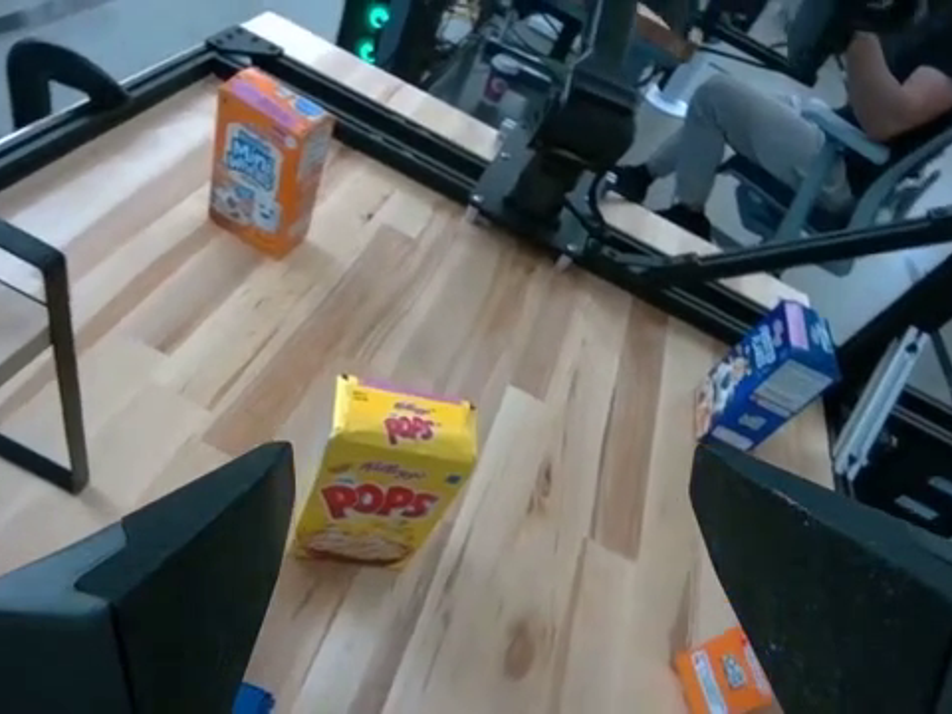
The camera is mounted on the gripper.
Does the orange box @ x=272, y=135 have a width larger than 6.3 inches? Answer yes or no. no
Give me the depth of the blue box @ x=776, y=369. 19.3 inches
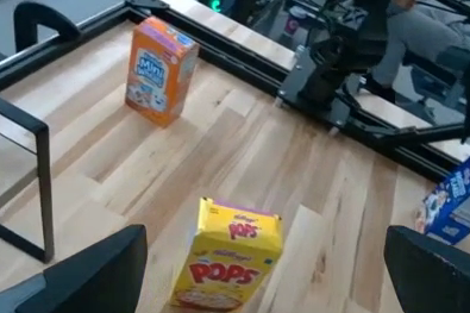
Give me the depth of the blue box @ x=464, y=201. 19.0 inches
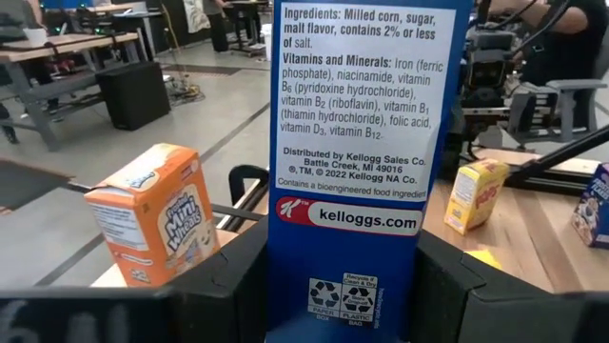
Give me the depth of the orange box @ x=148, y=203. 7.9 inches
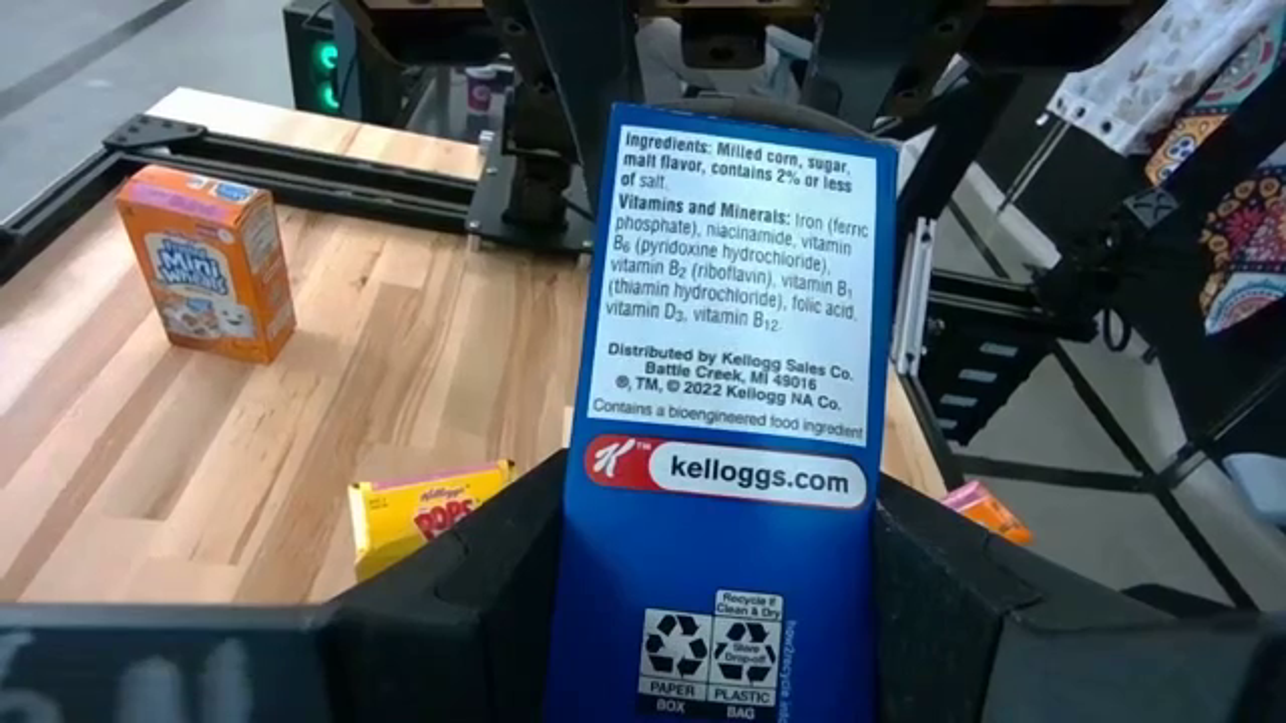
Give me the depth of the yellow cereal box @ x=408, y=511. 10.7 inches
